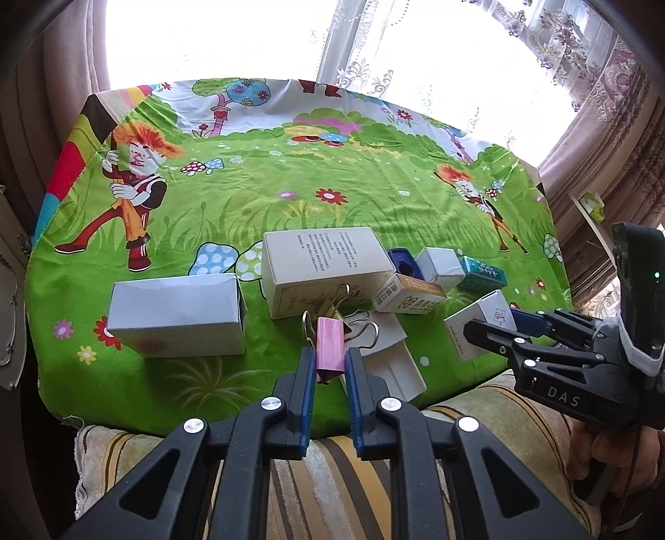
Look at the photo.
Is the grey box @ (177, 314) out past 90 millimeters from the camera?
yes
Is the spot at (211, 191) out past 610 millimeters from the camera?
no
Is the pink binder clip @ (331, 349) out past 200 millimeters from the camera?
no
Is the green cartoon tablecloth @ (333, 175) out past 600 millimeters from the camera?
no
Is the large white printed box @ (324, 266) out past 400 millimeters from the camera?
no
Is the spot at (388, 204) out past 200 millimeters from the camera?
yes
